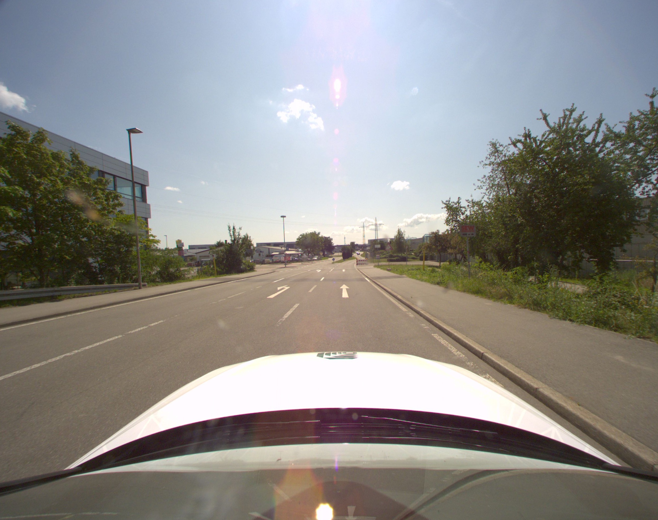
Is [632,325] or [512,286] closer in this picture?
[632,325]

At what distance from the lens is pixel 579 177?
8.07 metres

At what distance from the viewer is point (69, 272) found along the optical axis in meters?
11.3

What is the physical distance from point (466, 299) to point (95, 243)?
17504 millimetres

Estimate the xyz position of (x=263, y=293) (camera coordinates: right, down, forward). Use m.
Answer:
(-3.23, 1.59, 11.27)

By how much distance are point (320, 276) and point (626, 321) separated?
1819cm

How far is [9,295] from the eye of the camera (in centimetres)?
821

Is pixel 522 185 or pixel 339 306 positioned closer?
pixel 339 306

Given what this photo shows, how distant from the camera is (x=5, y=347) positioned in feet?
14.9

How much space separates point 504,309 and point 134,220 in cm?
1824

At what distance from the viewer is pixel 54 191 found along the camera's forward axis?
10.7 meters

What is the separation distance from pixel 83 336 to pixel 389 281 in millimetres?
12805

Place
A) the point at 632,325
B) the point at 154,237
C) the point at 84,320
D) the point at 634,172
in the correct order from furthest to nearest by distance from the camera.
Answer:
1. the point at 154,237
2. the point at 634,172
3. the point at 84,320
4. the point at 632,325

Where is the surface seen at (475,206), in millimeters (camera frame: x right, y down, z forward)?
(7647, -2795, 13284)

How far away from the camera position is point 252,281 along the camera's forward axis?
17.8 metres

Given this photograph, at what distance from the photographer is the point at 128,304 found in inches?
357

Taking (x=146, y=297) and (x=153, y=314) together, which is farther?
(x=146, y=297)

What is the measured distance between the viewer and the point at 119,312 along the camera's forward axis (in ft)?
25.5

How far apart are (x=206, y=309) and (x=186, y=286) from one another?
26.4 ft

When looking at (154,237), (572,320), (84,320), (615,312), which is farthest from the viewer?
(154,237)

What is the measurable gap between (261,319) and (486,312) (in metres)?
5.60

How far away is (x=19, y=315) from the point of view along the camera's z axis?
695 centimetres

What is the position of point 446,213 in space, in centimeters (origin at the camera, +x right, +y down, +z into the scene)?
(695, -270, 1509)
